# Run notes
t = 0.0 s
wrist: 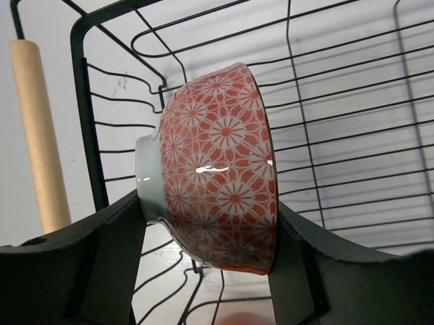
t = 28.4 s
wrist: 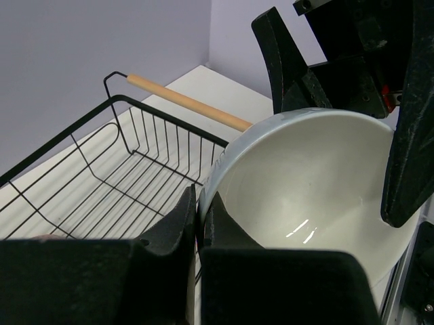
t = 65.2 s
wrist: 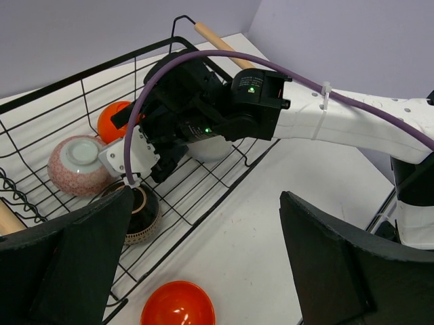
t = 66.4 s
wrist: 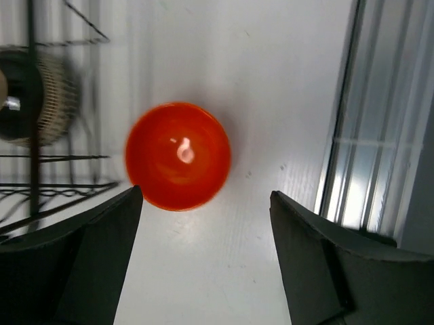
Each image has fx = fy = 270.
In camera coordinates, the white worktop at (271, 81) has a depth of 31.0 cm.
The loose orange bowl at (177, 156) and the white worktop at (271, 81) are 13.9 cm apart.
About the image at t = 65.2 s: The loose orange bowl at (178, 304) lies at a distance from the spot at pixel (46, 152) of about 36.7 cm.
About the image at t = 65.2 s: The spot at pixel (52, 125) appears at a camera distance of 52.7 cm.
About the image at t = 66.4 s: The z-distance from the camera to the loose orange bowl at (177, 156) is 30.6 cm.
